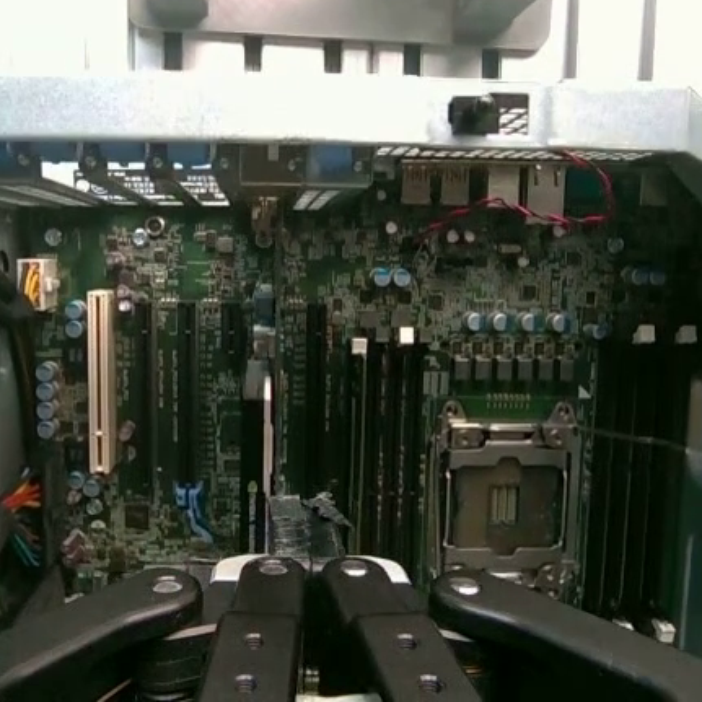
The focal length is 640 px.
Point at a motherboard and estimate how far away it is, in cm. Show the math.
Pixel: (377, 355)
Opposite edges: (36, 375), (596, 382)
Apparent span = sqrt((596 - 36)**2 + (382 - 375)**2) = 560 px
Physical span ~ 27.2 cm
Depth = focal length * physical span / apparent span = 640 * 27.2 / 560 = 31.1 cm
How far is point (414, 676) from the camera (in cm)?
7.4
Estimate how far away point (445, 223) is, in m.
0.28
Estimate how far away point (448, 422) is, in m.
0.31
